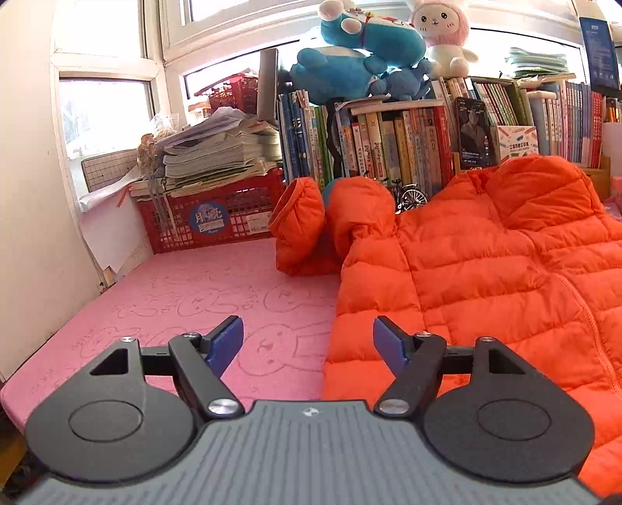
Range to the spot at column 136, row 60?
About 0.569 m.
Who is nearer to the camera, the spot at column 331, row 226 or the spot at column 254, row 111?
The spot at column 331, row 226.
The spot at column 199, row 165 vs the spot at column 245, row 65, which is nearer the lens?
The spot at column 199, row 165.
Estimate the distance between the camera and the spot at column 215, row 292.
About 0.397 m.
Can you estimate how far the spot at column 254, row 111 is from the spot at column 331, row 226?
About 0.364 m.
